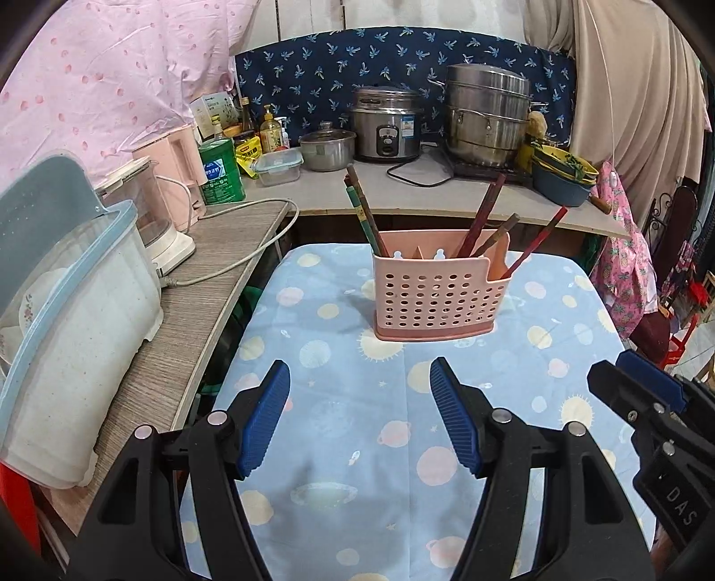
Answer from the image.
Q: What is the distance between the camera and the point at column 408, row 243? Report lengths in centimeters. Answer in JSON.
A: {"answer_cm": 35.2}
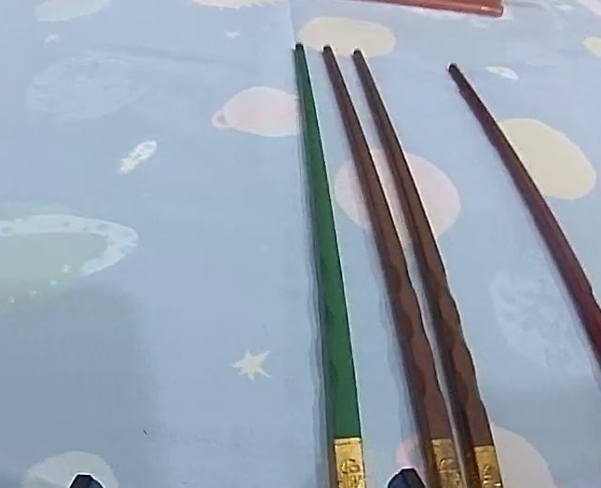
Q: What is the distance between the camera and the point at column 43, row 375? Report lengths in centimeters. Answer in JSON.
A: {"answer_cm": 14.1}
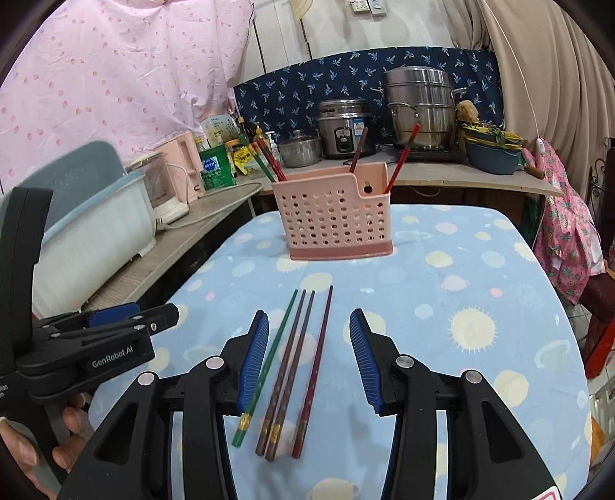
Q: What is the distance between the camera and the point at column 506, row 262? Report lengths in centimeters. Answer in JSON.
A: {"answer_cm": 29.4}
